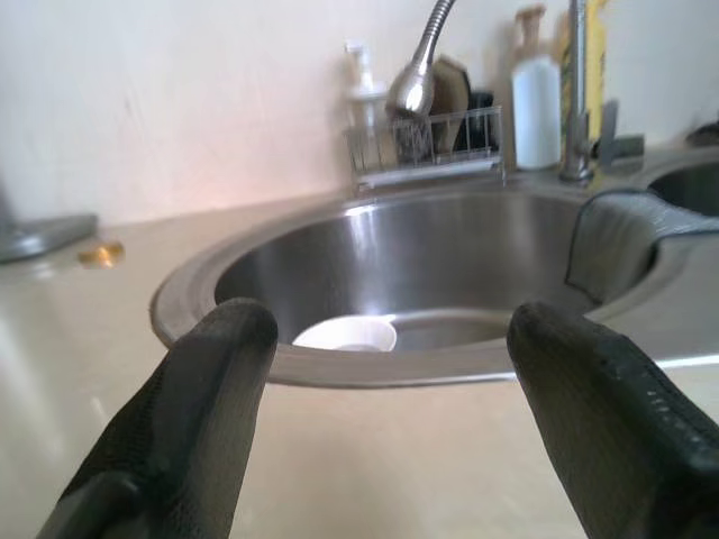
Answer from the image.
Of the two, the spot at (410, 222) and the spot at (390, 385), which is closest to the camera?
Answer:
The spot at (390, 385).
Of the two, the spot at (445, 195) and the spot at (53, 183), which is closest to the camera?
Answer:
The spot at (445, 195).
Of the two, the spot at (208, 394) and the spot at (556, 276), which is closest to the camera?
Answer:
The spot at (208, 394).
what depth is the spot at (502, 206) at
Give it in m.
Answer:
Approximately 0.55 meters.
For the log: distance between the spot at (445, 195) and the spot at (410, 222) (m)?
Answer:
Approximately 0.06 meters.
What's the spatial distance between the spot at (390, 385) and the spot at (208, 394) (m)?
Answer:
Approximately 0.14 meters.
